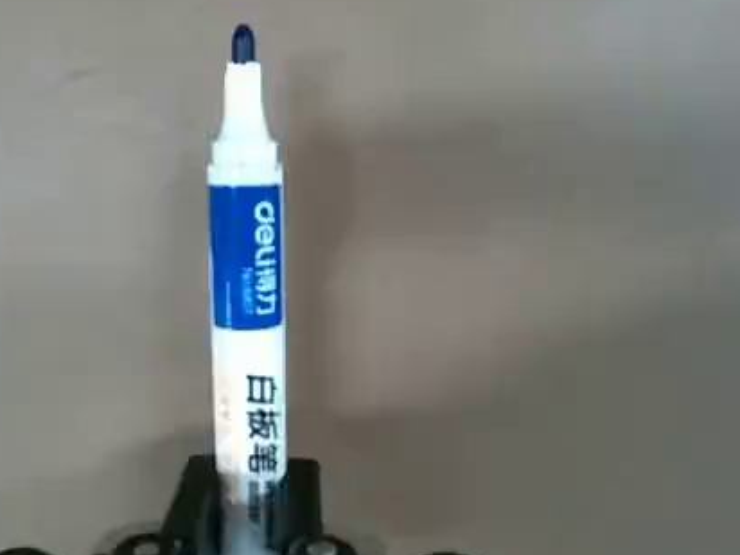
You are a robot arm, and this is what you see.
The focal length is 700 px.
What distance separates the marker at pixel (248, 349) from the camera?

12.8 cm

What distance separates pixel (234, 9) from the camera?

16.2 cm

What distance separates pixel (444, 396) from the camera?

18.2 cm

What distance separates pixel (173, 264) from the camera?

17.0 cm

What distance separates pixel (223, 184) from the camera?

12.2 cm

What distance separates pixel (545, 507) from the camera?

18.9 cm

